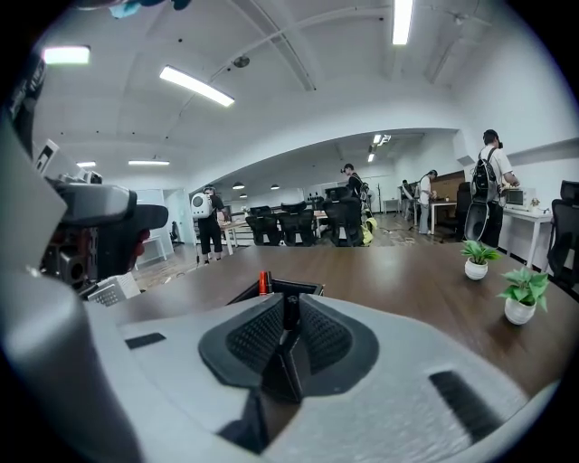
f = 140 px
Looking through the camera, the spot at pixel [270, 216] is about 2.11 m away.
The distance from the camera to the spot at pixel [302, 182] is 4.48 m.
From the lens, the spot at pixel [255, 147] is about 3.06 m away.
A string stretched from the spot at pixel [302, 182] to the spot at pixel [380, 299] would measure 4.56 m.
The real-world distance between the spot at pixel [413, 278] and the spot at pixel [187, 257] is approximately 4.77 m.
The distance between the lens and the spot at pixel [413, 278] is 0.27 m.
